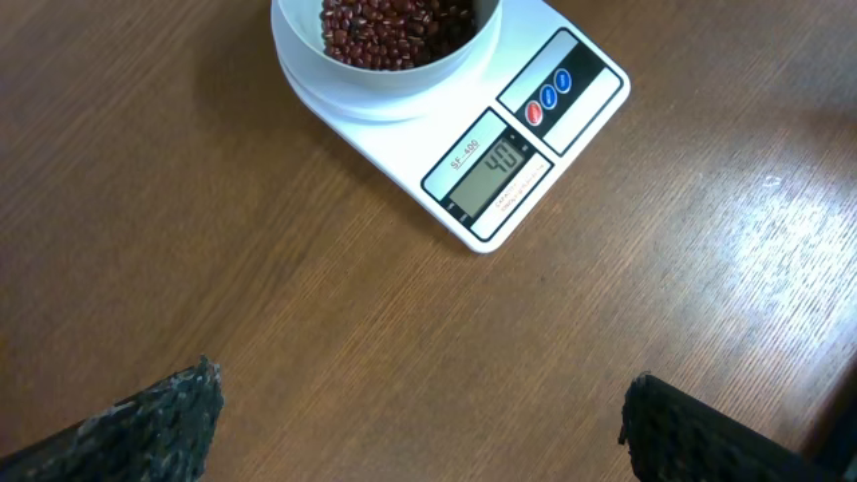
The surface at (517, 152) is 19 mm above the tabletop.
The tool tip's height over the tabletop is 184 mm.
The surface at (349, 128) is 25 mm above the tabletop.
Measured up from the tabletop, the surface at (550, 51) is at 22 mm.
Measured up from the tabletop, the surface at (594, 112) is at 16 mm.
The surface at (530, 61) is 23 mm above the tabletop.
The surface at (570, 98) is 18 mm above the tabletop.
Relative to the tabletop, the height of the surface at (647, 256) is 0 mm.
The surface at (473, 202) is 19 mm above the tabletop.
